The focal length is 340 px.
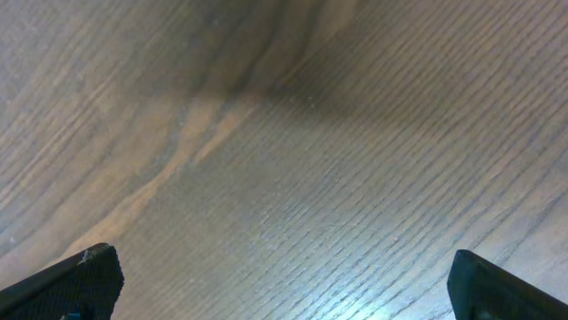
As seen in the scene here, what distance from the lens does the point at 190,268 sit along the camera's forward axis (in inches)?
8.99

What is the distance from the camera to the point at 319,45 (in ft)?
0.689

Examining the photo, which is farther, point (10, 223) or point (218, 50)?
point (10, 223)

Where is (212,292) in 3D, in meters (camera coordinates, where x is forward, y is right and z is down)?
(0.226, -0.047, 0.086)

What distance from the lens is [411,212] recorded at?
7.99 inches

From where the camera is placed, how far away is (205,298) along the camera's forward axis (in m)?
0.227

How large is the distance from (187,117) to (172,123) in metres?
0.011

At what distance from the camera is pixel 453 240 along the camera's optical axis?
0.199 metres

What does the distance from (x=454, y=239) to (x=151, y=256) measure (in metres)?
0.193

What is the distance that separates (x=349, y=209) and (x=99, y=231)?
0.174 metres

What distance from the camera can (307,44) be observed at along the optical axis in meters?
0.211

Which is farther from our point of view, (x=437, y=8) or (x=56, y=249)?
(x=56, y=249)

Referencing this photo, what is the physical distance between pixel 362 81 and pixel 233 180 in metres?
0.101

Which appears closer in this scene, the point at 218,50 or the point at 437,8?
the point at 437,8

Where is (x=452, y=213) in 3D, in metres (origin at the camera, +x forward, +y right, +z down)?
(0.199, 0.097, 0.031)

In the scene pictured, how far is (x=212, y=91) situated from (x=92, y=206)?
11.9 cm

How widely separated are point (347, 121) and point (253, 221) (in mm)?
86

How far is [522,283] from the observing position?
73mm

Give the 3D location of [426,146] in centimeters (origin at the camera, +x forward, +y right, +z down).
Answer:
(20.1, 8.3, -0.8)

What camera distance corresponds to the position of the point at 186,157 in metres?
0.227

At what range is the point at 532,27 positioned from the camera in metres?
0.189
